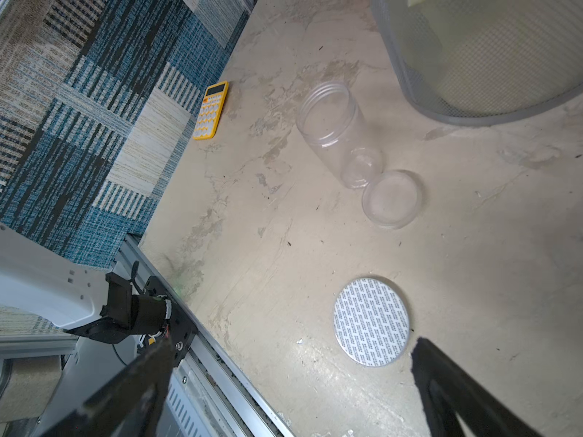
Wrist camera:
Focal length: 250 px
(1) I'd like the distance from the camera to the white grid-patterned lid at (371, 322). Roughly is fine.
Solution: 0.27 meters
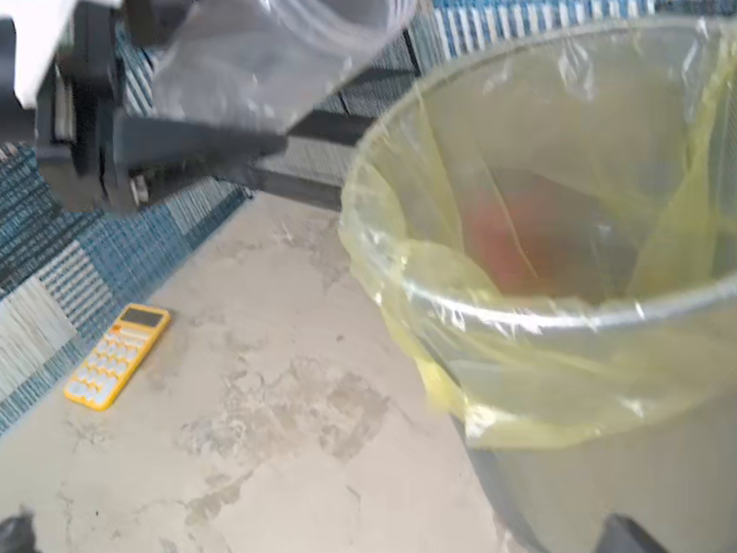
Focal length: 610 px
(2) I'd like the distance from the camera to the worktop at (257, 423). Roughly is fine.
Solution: 0.65 meters
